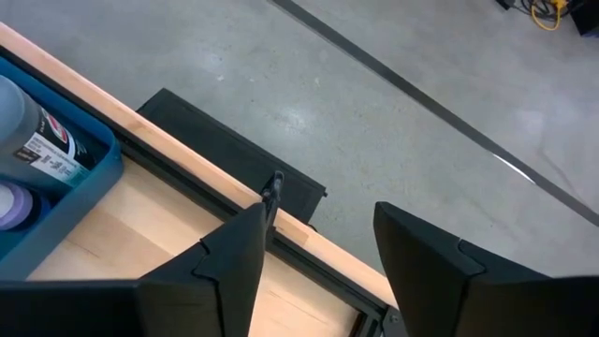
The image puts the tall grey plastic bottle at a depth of 8 inches.
